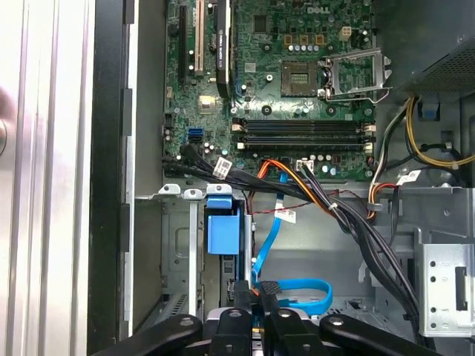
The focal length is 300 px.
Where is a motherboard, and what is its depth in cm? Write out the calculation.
Location: (268, 76)
Endpoints: (166, 84), (365, 91)
Span in pixels = √((365 − 166)² + (91 − 84)²) = 199 px
Actual span ≈ 22.7 cm
Depth = focal length × actual span ÷ span in pixels = 300 × 22.7 ÷ 199 = 34.2 cm
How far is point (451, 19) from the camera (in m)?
0.225
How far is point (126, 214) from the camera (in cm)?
19.1
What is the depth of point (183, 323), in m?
0.105
